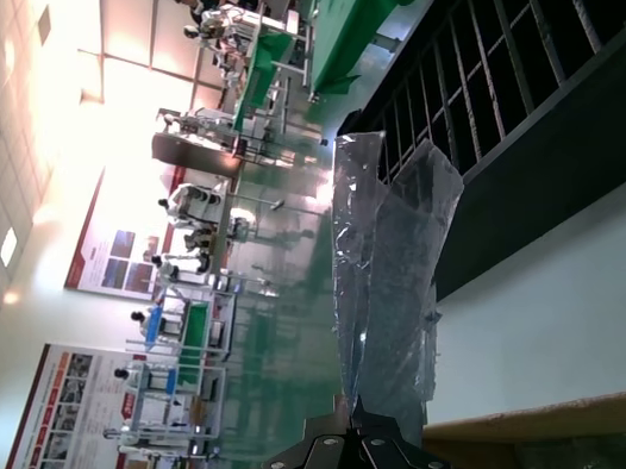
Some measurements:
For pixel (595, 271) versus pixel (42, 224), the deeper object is pixel (42, 224).
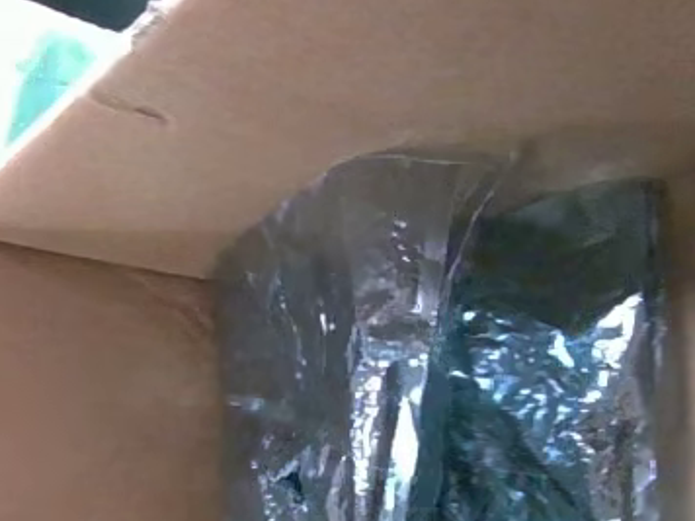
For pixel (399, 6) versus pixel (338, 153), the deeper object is pixel (338, 153).
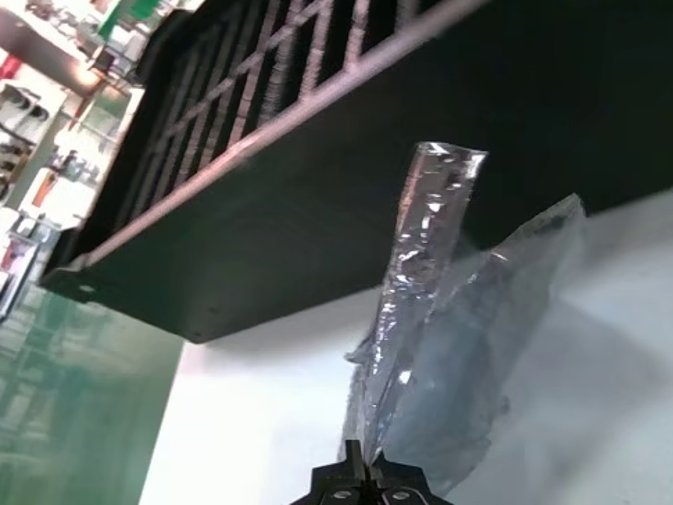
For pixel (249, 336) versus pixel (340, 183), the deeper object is pixel (249, 336).
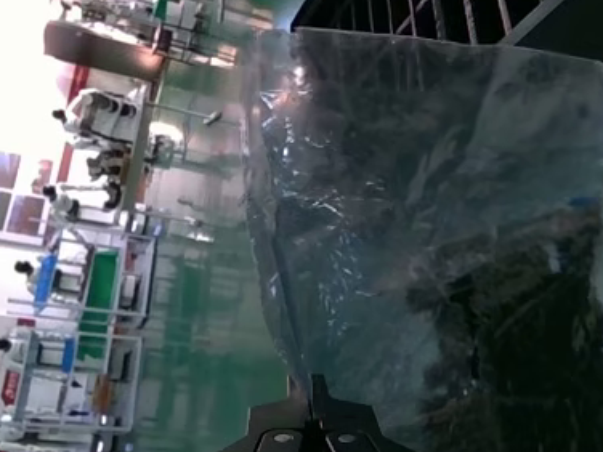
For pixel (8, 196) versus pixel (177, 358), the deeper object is pixel (8, 196).
